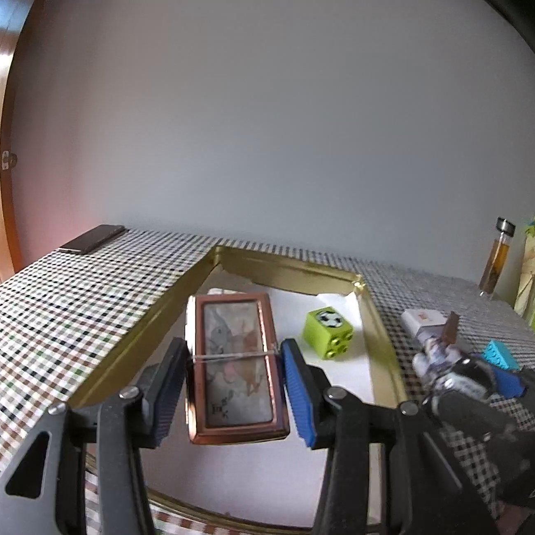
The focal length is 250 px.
how far apart the dark phone at (92, 238) and the copper-framed flat case at (236, 366)
No need to be exact. About 45 cm
Planning a pinch grasp on the copper-framed flat case: how wide is it? No need to be exact. About 4 cm
Compute the depth of the gold tin tray in camera coordinates. No need to be exact. About 20 cm
